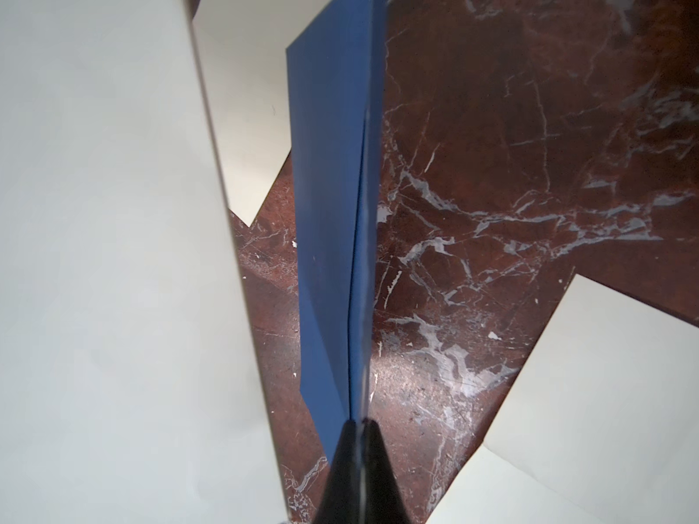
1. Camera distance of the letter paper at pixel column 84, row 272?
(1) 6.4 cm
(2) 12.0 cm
1
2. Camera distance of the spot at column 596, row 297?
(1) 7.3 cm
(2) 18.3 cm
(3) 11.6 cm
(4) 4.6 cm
2
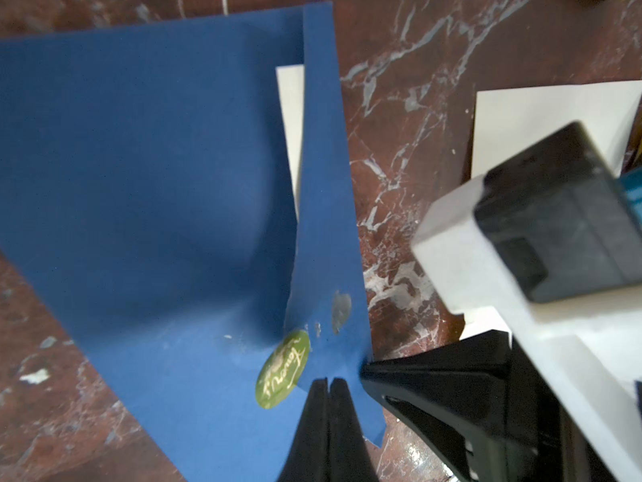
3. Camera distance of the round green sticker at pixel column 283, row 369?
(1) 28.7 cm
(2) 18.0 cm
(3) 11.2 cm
3
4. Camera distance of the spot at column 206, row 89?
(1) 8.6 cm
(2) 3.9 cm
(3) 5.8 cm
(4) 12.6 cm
1
